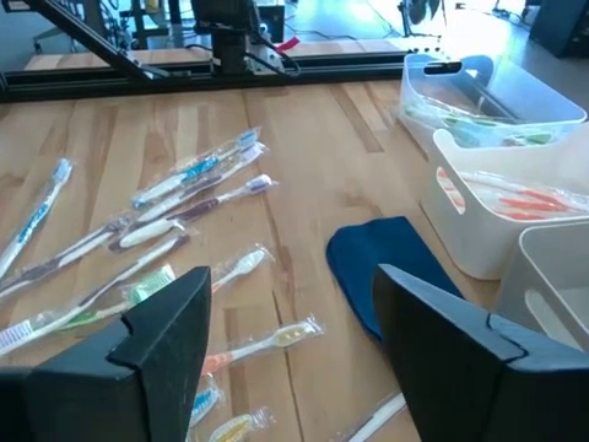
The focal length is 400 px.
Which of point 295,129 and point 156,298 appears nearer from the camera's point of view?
point 156,298

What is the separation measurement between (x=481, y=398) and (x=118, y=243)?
14.68 inches

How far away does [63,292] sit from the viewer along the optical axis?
0.33 meters

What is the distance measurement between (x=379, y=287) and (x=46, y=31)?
11.579 feet

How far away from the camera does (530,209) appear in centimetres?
39.8

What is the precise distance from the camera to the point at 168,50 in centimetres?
72.6

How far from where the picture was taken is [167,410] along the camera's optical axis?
0.07 meters

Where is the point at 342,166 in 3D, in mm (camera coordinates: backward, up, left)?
(-494, 67, -58)

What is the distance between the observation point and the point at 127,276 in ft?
1.15

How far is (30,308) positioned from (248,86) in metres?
0.46

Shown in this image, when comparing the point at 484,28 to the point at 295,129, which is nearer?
the point at 295,129

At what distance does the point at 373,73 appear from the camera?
670 mm

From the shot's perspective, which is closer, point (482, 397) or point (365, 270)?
point (482, 397)

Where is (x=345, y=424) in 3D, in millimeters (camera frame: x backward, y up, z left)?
(-274, -138, -34)

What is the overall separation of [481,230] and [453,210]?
0.04m

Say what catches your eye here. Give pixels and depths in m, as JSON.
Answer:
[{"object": "toothbrushes", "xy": [90, 247], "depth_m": 0.372}]

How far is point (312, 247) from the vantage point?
0.39m

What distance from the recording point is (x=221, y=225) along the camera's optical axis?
1.337ft
